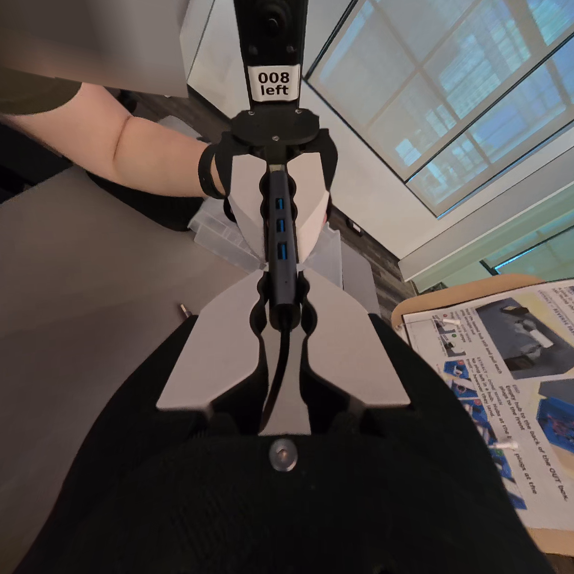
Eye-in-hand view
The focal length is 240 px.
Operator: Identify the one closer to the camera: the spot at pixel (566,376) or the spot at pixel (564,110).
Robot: the spot at pixel (566,376)
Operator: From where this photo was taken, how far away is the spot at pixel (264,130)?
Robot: around 0.19 m
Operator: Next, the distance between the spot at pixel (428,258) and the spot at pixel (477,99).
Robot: around 1.69 m
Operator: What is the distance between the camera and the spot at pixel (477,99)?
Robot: around 2.30 m
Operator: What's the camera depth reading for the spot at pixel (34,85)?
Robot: around 0.24 m
